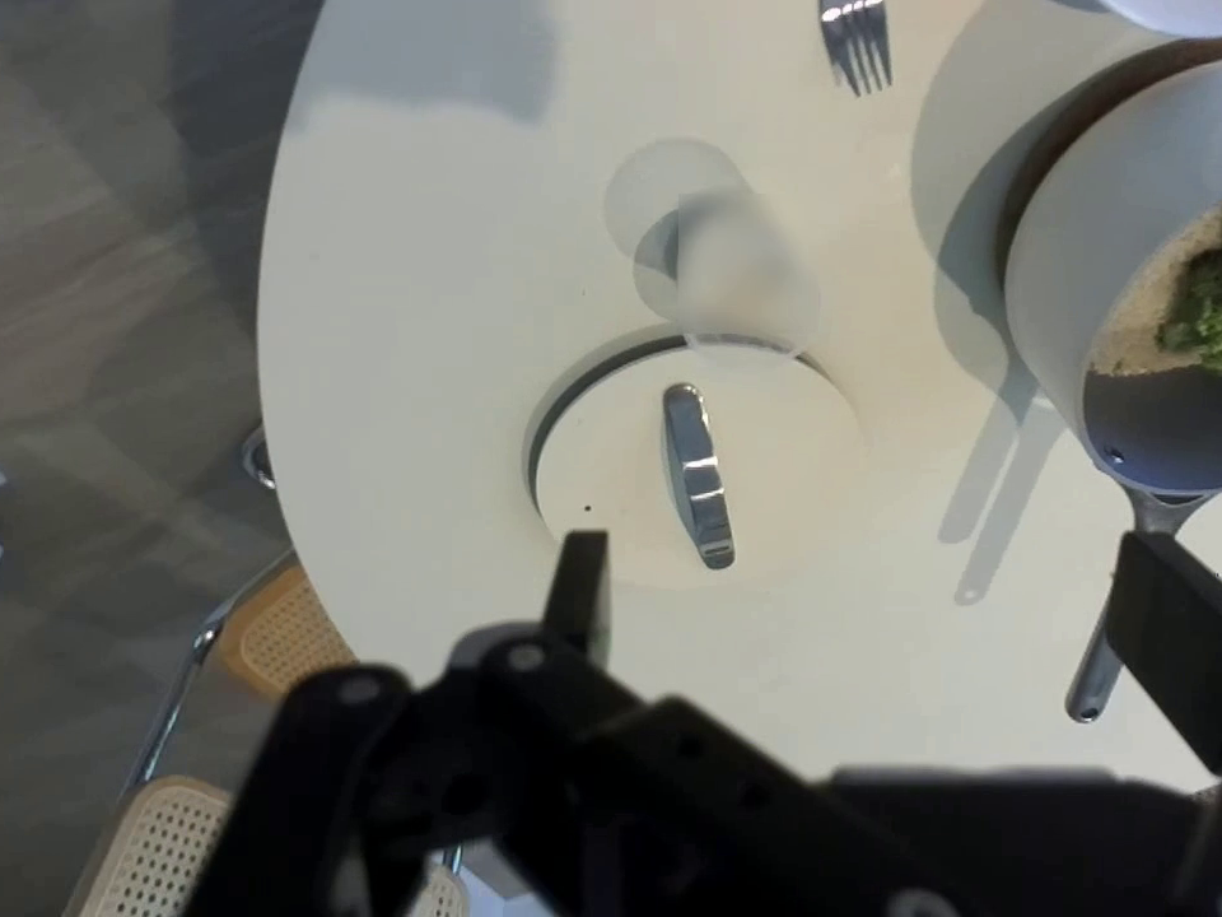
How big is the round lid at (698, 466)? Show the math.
Physical span ≈ 20.7 cm
Edges: (533, 489), (865, 444)
Apparent span = sqrt((865 - 533)^2 + (489 - 444)^2) = 335 px
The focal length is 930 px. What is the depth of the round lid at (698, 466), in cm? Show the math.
Distance = focal length * physical span / apparent span = 930 * 20.7 / 335 = 57.5 cm
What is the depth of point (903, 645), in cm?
77.0
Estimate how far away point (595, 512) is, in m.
0.586
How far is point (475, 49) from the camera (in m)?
0.410
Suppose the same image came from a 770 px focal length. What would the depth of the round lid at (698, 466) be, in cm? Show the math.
Distance = focal length * physical span / apparent span = 770 * 20.7 / 335 = 47.6 cm
